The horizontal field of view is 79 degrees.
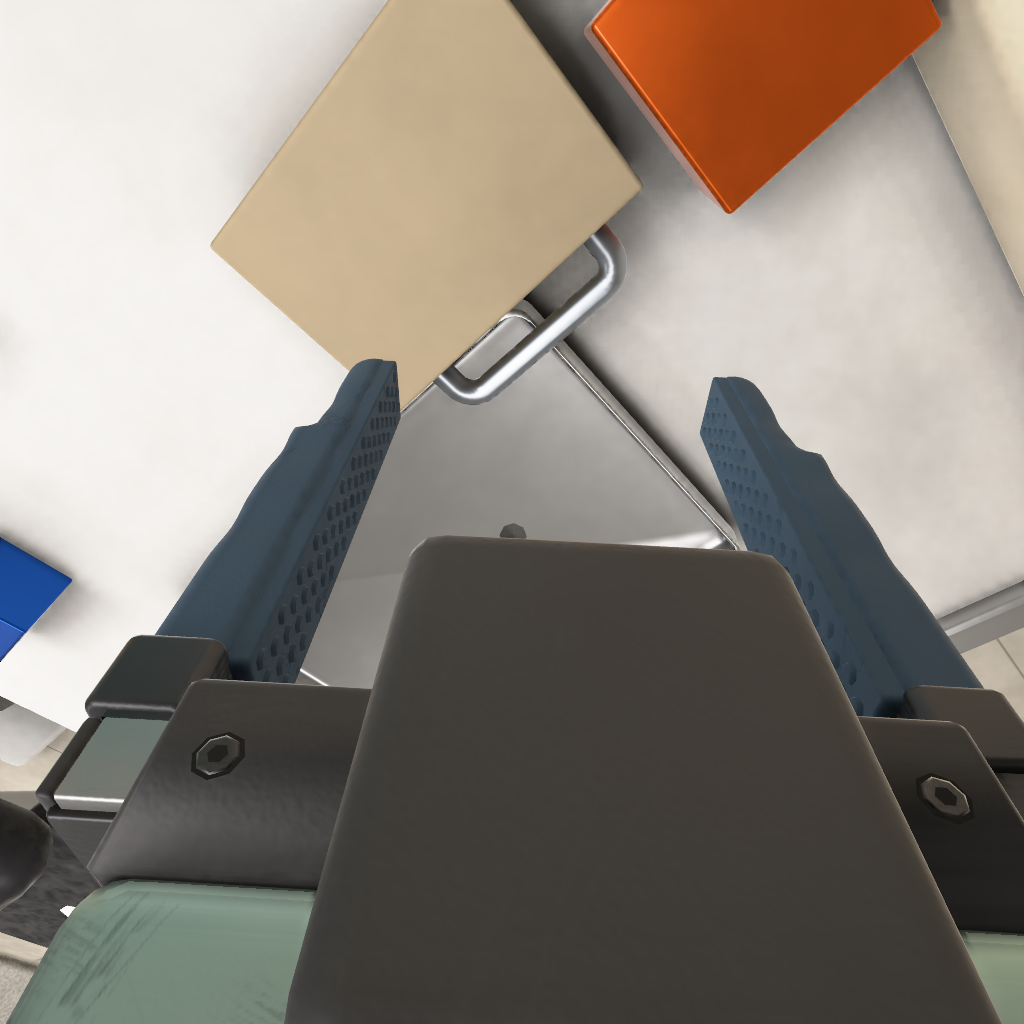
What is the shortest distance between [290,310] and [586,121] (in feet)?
0.45

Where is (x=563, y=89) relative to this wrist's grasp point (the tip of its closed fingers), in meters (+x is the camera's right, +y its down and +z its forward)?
(0.007, -0.113, 0.047)

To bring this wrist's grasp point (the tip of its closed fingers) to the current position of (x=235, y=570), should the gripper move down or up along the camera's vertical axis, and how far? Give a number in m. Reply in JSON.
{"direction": "down", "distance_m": 0.039}

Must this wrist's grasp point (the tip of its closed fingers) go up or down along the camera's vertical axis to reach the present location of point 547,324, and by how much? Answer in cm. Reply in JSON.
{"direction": "up", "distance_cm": 5.1}

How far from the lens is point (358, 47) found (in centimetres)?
20.8

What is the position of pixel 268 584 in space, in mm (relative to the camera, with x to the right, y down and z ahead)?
(-36, 11, 92)

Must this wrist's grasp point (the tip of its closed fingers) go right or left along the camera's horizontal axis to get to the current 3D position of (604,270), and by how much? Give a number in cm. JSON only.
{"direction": "right", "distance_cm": 2.7}

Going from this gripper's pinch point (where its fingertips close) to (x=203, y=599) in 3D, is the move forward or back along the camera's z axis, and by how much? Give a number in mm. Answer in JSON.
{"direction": "back", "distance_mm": 77}

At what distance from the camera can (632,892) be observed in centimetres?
3.0

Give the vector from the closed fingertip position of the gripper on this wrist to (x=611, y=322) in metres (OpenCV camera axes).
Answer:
(0.039, -0.064, 0.143)

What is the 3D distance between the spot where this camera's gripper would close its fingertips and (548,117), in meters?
0.12

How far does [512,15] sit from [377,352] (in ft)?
0.42

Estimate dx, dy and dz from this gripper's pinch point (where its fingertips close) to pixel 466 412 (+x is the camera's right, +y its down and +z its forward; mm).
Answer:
(-35, -24, 173)

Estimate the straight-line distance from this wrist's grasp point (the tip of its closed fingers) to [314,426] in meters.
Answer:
0.06

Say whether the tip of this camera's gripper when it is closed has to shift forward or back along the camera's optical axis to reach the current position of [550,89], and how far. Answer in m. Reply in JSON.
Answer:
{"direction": "forward", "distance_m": 0.047}

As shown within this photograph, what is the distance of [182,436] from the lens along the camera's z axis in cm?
35.9

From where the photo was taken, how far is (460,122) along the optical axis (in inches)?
8.63

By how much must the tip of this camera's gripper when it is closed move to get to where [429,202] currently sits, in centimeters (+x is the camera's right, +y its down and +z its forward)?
(-4.2, -8.6, 6.9)

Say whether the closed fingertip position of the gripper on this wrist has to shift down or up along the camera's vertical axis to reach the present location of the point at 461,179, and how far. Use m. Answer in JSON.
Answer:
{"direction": "up", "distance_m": 0.092}

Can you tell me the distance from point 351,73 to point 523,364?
12.3cm
